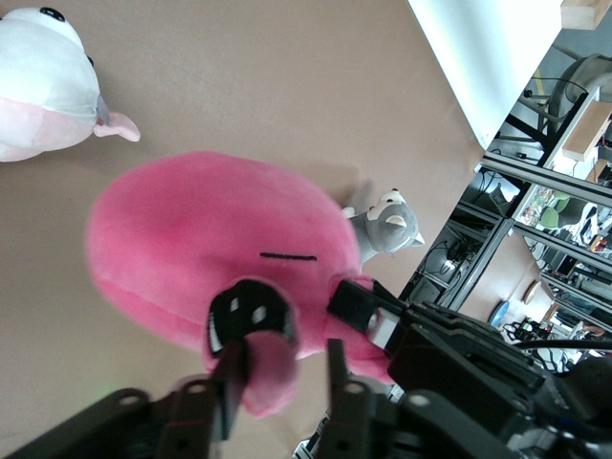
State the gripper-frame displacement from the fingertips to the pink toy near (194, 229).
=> Left: 0.057 meters, then up: 0.059 meters, then forward: 0.059 meters
